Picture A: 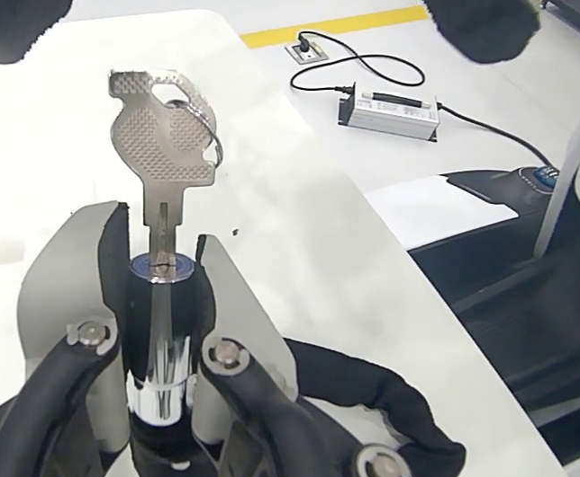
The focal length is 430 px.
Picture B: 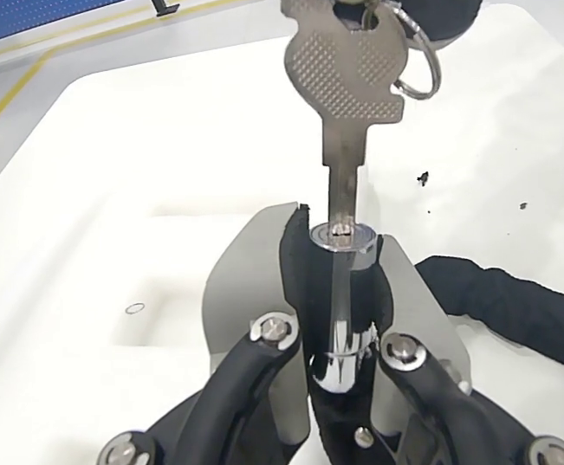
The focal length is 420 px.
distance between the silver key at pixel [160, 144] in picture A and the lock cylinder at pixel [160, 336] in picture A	5cm
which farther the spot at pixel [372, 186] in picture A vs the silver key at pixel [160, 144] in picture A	the spot at pixel [372, 186] in picture A
